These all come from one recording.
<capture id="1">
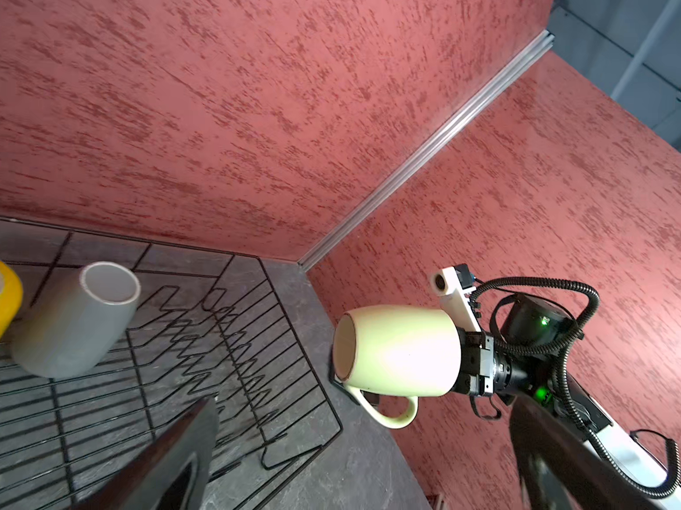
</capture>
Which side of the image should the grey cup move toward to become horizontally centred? right
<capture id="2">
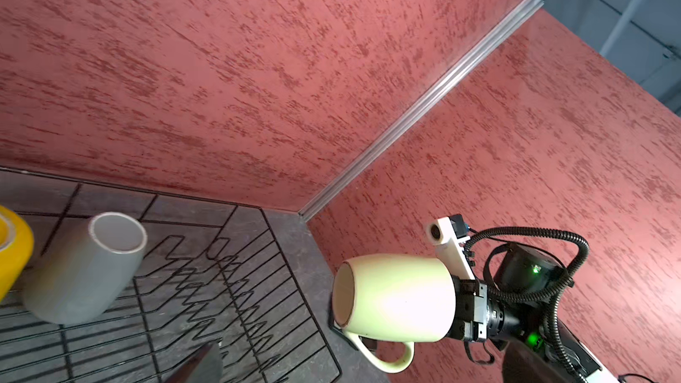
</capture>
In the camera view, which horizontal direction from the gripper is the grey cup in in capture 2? left
